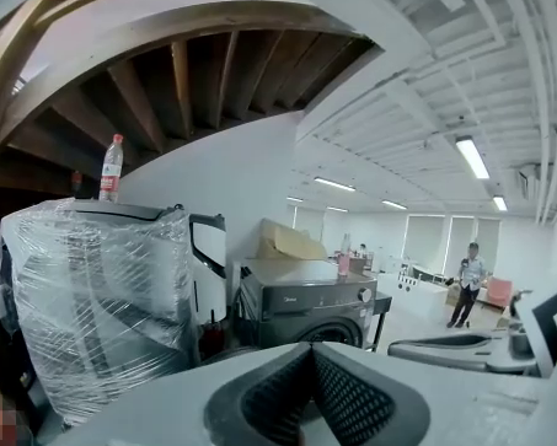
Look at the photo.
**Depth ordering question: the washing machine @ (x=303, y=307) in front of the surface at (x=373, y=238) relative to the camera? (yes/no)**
yes

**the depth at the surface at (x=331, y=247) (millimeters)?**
5643 millimeters

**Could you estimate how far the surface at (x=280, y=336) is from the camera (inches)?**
24.6 inches

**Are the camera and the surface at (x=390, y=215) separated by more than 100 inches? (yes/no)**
yes

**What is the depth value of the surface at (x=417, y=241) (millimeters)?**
4929 millimeters

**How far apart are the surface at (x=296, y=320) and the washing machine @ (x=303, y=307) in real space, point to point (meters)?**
0.054 meters

